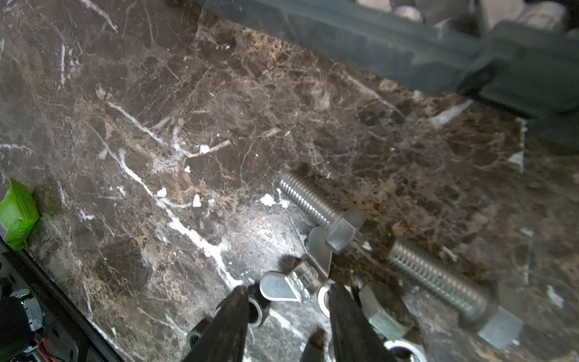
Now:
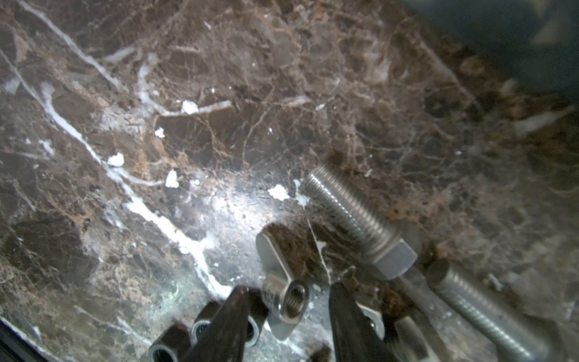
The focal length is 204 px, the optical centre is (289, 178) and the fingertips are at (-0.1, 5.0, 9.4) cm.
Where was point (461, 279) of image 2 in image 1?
[404, 248]
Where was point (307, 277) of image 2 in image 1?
[296, 266]
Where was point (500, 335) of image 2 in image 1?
[444, 294]
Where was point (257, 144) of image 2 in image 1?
[249, 167]
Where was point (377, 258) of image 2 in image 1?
[328, 236]
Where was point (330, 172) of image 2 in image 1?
[294, 177]
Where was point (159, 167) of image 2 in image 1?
[188, 193]
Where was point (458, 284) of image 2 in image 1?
[402, 252]
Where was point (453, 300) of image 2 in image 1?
[400, 267]
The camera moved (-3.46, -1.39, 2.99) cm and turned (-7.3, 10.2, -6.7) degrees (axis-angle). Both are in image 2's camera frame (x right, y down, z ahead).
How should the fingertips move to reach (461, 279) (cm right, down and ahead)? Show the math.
In image 1: (404, 248)
Lens distortion: small
With the camera's turn undone = (404, 248) rotated by (7.3, -10.2, 6.7) degrees = (351, 225)
Disparity in x = 351 - 461 = -110 px
Pixels from centre = 351 - 289 = 62 px
Depth = (focal length * move right - pixels from centre * move ahead) / disparity = (204 * (-3.46) - 62 * 2.99) / (-110) = (-705.84 - 185.38) / (-110) = -891.22 / (-110) = 8.1 cm
Right of the camera ~ 6.8 cm
Down from the camera ~ 3.8 cm
From the fingertips = (right, down, depth) - fingertips = (6.8, 3.8, 8.1) - (-0.1, 5.0, 9.4) = (6.9, -1.2, -1.3) cm
Would closing now pinch that exact spot? no
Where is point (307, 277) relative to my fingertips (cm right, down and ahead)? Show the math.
In image 1: (296, 266)
Lens distortion: small
With the camera's turn undone = (296, 266) rotated by (7.3, -10.2, 6.7) degrees = (251, 236)
Disparity in x = 251 - 307 = -56 px
Pixels from centre = 251 - 289 = -38 px
Depth = (focal length * move right - pixels from centre * move ahead) / disparity = (204 * (-3.46) - (-38) * 2.99) / (-56) = (-705.84 - (-113.62)) / (-56) = -592.22 / (-56) = 10.6 cm
Right of the camera ~ 0.9 cm
Down from the camera ~ 4.8 cm
From the fingertips = (right, down, depth) - fingertips = (0.9, 4.8, 10.6) - (-0.1, 5.0, 9.4) = (1.0, -0.2, 1.2) cm
Would closing now pinch that exact spot? maybe
